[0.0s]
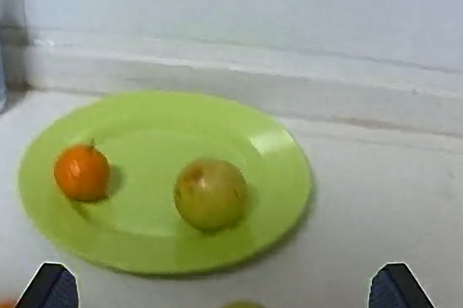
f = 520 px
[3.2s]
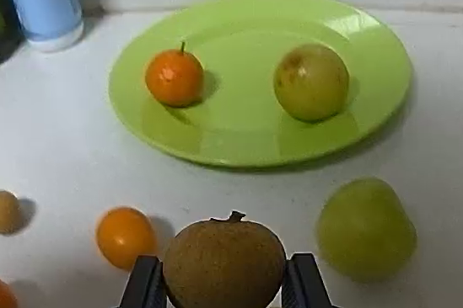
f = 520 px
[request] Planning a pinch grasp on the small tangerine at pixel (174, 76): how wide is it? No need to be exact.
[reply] Somewhere near 41 mm.
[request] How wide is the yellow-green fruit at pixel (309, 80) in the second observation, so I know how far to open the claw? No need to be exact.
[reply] roughly 49 mm
